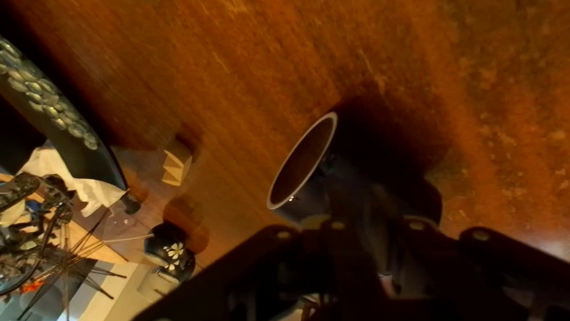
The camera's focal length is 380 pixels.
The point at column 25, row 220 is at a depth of 559mm.
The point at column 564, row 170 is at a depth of 245mm.
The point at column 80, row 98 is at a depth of 409mm.
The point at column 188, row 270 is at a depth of 708mm.
